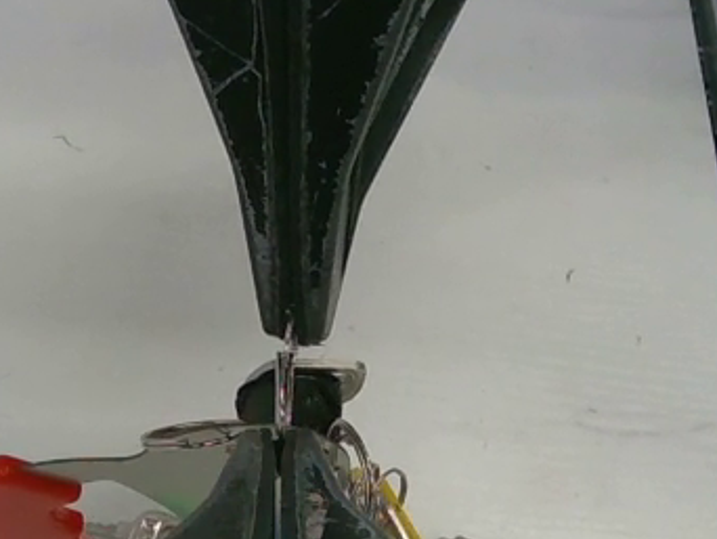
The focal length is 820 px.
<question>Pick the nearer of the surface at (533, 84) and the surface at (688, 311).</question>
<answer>surface at (688, 311)</answer>
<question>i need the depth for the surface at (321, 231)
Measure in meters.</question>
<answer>0.135</answer>
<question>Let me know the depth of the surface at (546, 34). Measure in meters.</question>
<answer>0.442</answer>
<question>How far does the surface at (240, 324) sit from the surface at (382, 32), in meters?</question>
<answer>0.237</answer>
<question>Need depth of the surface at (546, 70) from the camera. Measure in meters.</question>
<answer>0.426</answer>
